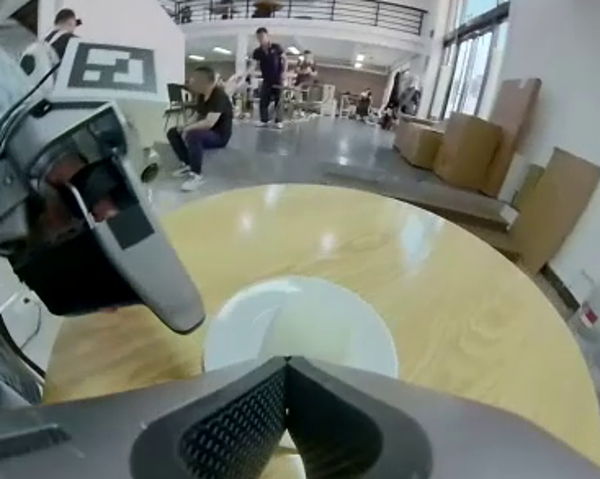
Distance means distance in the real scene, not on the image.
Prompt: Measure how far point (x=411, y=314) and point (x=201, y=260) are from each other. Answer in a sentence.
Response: As the crow flies, point (x=411, y=314) to point (x=201, y=260) is 22.8 centimeters.

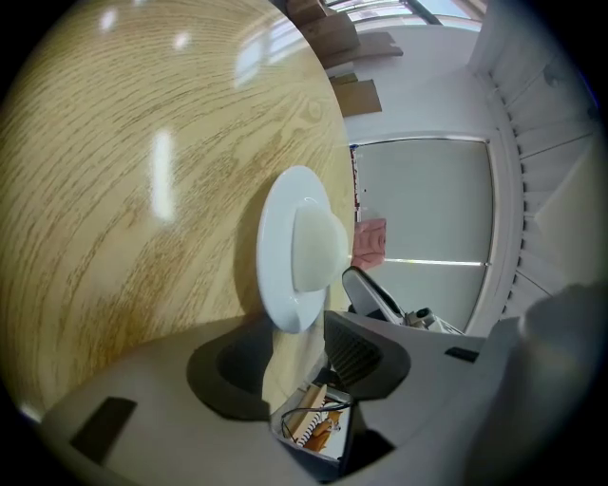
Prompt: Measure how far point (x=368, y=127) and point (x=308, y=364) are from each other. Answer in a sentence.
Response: As the crow flies, point (x=368, y=127) to point (x=308, y=364) is 232.4 centimeters.

